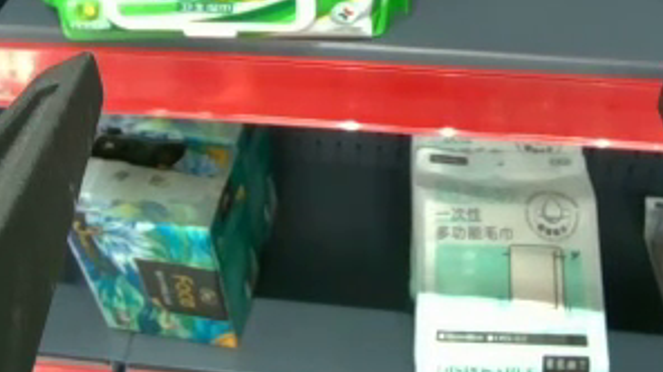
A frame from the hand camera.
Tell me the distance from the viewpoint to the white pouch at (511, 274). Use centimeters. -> 68.2 centimeters
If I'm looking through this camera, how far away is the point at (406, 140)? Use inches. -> 32.9 inches
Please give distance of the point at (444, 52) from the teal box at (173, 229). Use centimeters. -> 27.5 centimeters
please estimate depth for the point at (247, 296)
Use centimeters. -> 71.6 centimeters
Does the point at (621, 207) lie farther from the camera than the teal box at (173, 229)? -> Yes
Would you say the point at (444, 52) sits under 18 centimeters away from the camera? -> No
